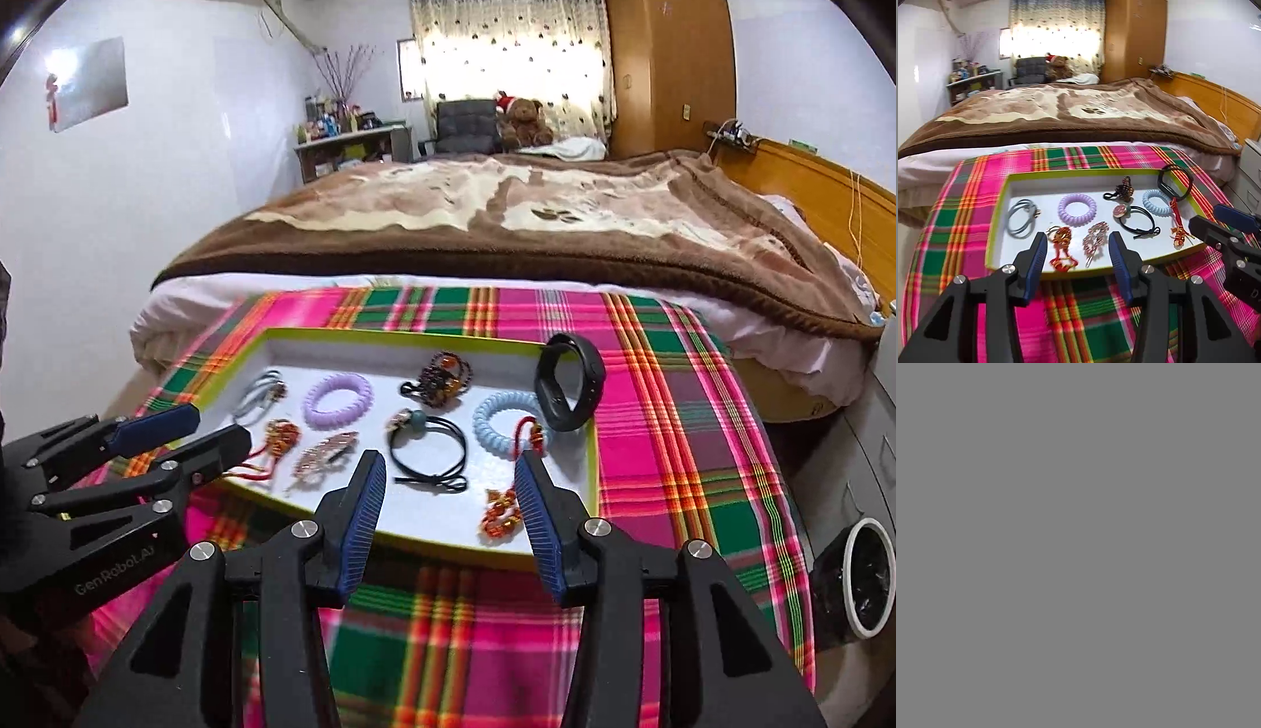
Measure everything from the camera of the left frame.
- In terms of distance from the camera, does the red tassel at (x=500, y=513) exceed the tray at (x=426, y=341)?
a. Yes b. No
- b
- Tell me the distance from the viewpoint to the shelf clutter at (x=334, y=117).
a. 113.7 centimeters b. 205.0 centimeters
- b
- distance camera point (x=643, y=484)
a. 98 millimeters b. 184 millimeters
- b
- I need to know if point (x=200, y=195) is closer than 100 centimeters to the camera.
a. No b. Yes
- a
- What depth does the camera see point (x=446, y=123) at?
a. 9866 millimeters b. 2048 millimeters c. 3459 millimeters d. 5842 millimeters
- b
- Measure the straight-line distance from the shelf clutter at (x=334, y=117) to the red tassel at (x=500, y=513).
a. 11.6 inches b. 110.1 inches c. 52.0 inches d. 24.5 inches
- b
